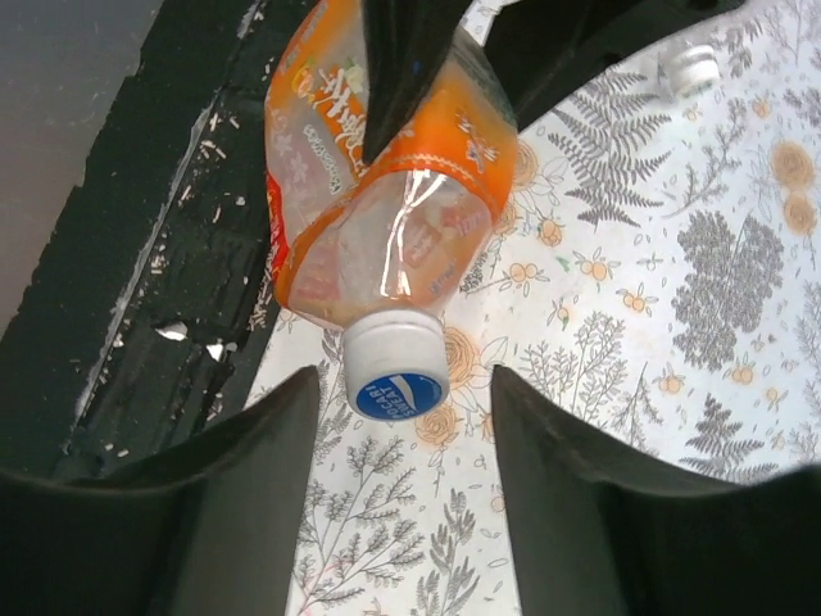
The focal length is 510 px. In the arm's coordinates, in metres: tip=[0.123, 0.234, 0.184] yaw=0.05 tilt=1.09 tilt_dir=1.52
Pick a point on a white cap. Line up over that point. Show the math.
White cap: at (394, 356)
Going straight down, the gripper lands at: (406, 378)
Offset right in the image ≈ -0.006 m
Offset up in the image ≈ 0.005 m
Image right, in the arm's axes = (cos(yaw), sin(yaw)) = (cos(0.05), sin(0.05)) = (0.999, 0.050)
Image up, in the arm's axes = (-sin(yaw), cos(yaw)) = (-0.050, 0.999)
Move = offset right × image right + offset up × image up = -0.006 × (0.999, 0.050) + 0.005 × (-0.050, 0.999) = (-0.006, 0.005) m
Target = tip + move = (0.123, 0.234) + (-0.006, 0.005) = (0.117, 0.239) m
Length of the move = √((-0.006)² + 0.005²) = 0.008 m
Lined up before moving (within 0.02 m)? 0.008 < 0.02, so yes
